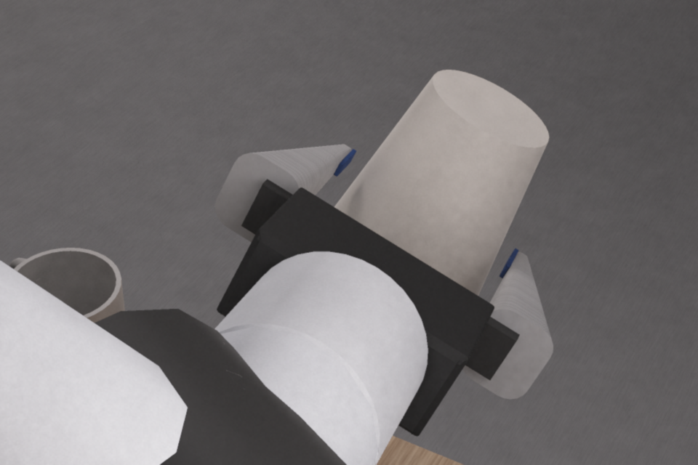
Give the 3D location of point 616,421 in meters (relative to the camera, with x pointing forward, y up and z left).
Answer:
(2.073, -0.286, -0.406)

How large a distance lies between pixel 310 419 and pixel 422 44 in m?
2.544

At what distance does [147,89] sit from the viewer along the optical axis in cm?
276.1

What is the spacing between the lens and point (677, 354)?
2.189 m

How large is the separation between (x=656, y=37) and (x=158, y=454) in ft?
8.964

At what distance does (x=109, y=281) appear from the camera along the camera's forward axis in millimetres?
842

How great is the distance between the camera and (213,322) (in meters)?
2.226

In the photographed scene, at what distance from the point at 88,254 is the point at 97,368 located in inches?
18.84

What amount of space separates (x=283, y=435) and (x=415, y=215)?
0.873 ft

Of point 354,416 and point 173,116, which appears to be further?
point 173,116

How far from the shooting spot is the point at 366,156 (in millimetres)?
2595

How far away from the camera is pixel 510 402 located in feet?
6.888

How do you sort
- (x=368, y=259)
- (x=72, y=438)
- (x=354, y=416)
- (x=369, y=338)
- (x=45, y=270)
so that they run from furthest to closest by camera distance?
(x=45, y=270) > (x=368, y=259) > (x=369, y=338) > (x=354, y=416) > (x=72, y=438)

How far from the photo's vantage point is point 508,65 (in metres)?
2.859

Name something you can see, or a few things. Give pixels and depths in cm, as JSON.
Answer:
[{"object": "cup", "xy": [451, 175], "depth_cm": 63.1}]

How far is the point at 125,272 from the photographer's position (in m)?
2.319

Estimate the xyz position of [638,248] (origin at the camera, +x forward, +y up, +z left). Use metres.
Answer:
(2.398, -0.027, -0.506)

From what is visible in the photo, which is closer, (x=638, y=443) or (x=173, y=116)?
(x=638, y=443)
